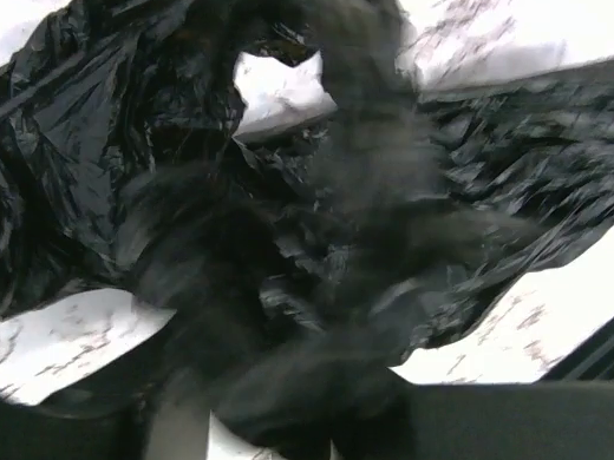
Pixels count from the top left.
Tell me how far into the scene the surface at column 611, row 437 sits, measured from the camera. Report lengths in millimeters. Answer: 33 millimeters
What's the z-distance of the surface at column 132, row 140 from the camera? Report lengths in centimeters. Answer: 11.3 centimeters
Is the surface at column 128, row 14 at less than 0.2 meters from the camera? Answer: yes
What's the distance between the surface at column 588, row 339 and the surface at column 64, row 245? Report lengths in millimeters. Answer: 387 millimeters
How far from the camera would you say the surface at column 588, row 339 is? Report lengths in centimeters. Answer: 38.8 centimeters
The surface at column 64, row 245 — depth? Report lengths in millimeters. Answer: 118 millimeters
